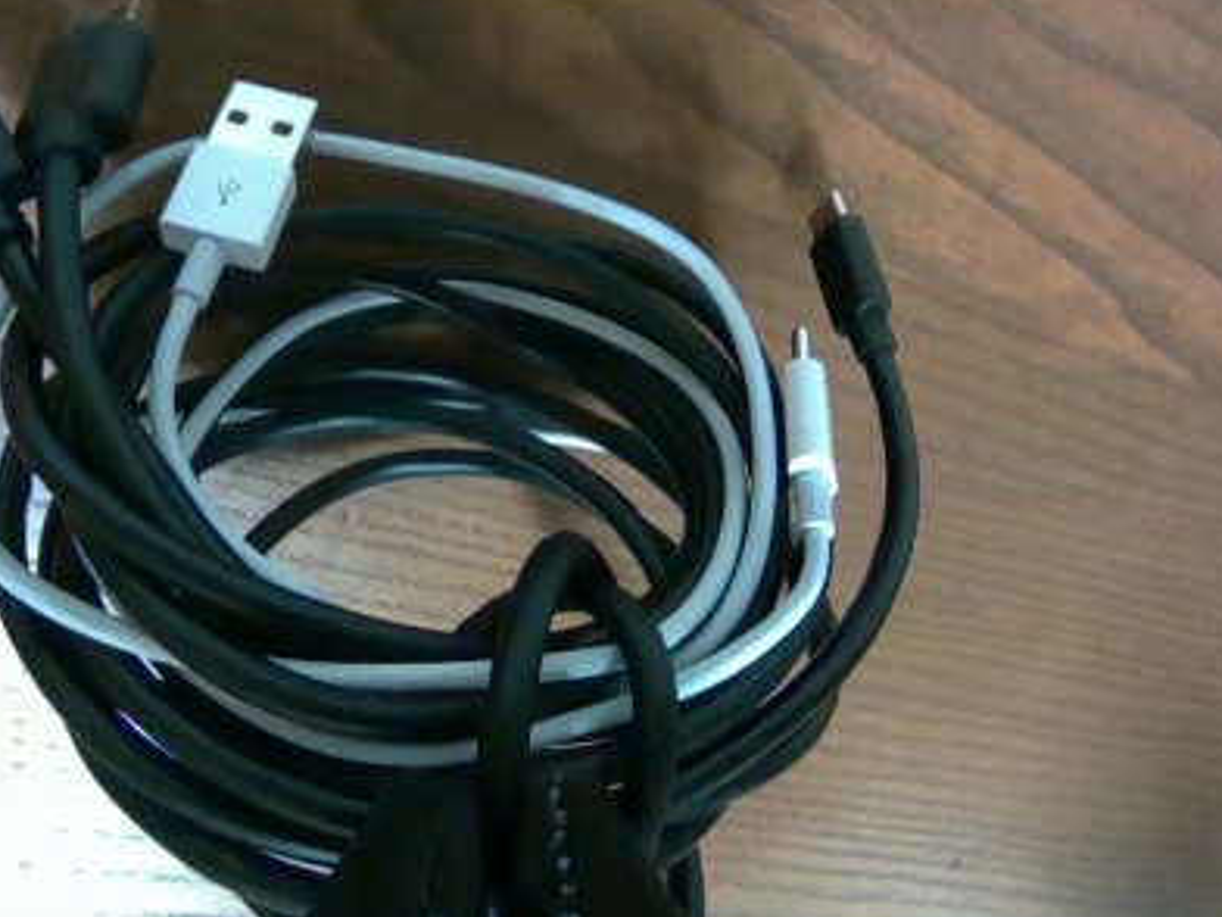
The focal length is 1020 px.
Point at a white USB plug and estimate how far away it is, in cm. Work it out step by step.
Pixel: (232, 194)
Endpoints: (194, 153), (295, 196)
Size in the image = √((295 - 194)² + (196 - 153)²) = 110 px
Physical size ≈ 1.3 cm
Depth = focal length × physical size / size in the image = 1020 × 1.3 / 110 = 12.1 cm
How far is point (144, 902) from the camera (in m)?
0.184
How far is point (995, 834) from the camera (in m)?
0.256
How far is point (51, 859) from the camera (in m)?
0.176
